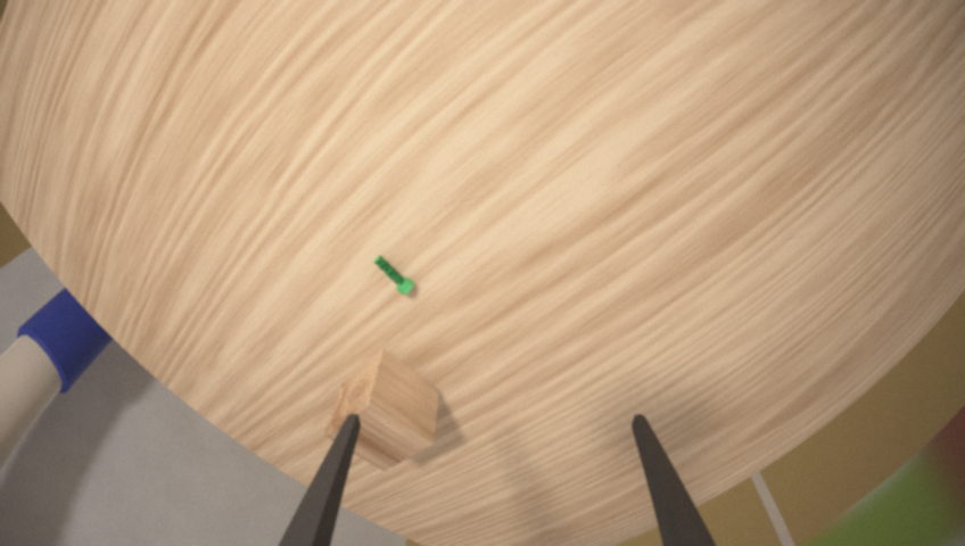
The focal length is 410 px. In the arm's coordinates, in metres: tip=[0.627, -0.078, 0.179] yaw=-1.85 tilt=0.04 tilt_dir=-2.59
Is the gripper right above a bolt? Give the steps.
Bolt: at (394, 275)
Going straight down, the gripper lands at: (487, 241)
Offset right in the picture ≈ -0.050 m
Offset up in the picture ≈ -0.017 m
Picture right, in the arm's axes = (cos(yaw), sin(yaw)) = (cos(-1.85), sin(-1.85)) = (-0.276, -0.961)
Picture up, in the arm's axes = (-sin(yaw), cos(yaw)) = (0.961, -0.276)
Move = offset right × picture right + offset up × picture up = -0.050 × (-0.276, -0.961) + (-0.017) × (0.961, -0.276) = (-0.003, 0.053) m
New position = tip + move = (0.627, -0.078) + (-0.003, 0.053) = (0.624, -0.025) m
Distance to move = √((-0.003)² + 0.053²) = 0.053 m
Lined up (within 0.02 m)? 0.053 ≥ 0.02, so no
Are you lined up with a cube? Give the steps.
Cube: at (387, 411)
Going straight down, the gripper lands at: (487, 241)
Offset right in the picture ≈ -0.056 m
Offset up in the picture ≈ -0.082 m
Picture right, in the arm's axes = (cos(yaw), sin(yaw)) = (cos(-1.85), sin(-1.85)) = (-0.276, -0.961)
Picture up, in the arm's axes = (-sin(yaw), cos(yaw)) = (0.961, -0.276)
Move = offset right × picture right + offset up × picture up = -0.056 × (-0.276, -0.961) + (-0.082) × (0.961, -0.276) = (-0.063, 0.076) m
New position = tip + move = (0.627, -0.078) + (-0.063, 0.076) = (0.564, -0.002) m
Distance to move = √((-0.063)² + 0.076²) = 0.099 m
Lined up (within 0.02 m)? 0.099 ≥ 0.02, so no
